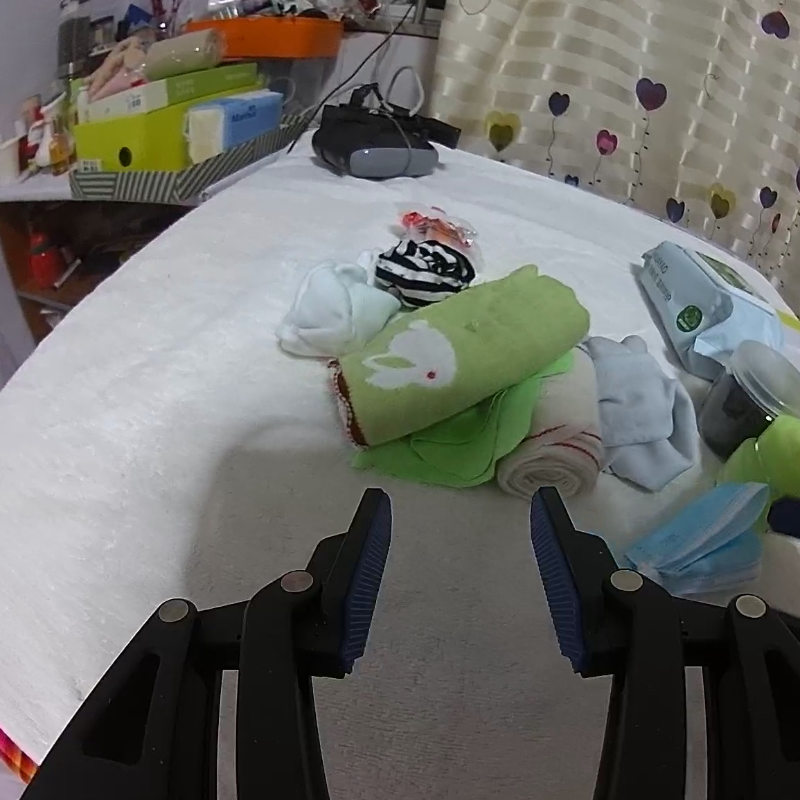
Based on the photo, the length of the bright green cloth at pixel x=434, y=361 is estimated at 106 mm.
In the real scene, the wet wipes pack at pixel x=708, y=308 and the blue pleated face mask at pixel x=708, y=549 are separated by 200 mm, point to point.
Seen from the camera, the blue pleated face mask at pixel x=708, y=549 lies at a depth of 152 mm.
